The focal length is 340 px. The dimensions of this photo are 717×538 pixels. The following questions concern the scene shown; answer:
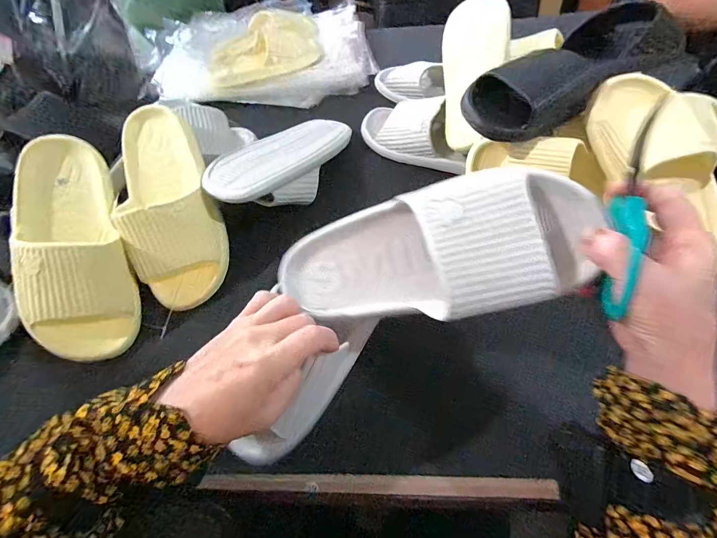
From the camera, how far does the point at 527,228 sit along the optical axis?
0.23 m

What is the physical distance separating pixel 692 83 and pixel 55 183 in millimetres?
924

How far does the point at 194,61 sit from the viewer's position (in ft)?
2.46

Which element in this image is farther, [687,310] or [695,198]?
[695,198]

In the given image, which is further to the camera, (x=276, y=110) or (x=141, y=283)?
(x=276, y=110)

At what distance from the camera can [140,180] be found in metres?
0.46

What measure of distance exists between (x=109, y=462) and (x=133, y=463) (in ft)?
0.06

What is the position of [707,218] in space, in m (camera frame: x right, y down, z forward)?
(0.414, -0.060, 0.383)

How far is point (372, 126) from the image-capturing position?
59.1 centimetres

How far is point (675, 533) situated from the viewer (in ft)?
0.69

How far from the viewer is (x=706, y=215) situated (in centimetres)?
38.4

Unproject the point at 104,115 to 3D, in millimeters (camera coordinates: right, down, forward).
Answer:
(-456, -278, 648)

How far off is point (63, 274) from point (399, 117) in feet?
1.59

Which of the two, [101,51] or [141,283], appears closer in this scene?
[141,283]

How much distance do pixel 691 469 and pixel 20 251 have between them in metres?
0.60

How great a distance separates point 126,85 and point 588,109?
782 millimetres

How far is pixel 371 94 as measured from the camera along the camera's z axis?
2.259 ft

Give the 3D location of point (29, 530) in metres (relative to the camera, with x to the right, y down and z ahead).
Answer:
(-0.208, 0.166, 0.229)

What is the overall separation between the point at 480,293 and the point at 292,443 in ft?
0.70

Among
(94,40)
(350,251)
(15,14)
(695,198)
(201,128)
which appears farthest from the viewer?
(94,40)

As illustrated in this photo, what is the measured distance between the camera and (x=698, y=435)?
7.90 inches

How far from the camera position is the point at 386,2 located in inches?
42.55

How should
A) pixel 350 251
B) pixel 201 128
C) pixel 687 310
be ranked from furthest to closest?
pixel 201 128
pixel 350 251
pixel 687 310
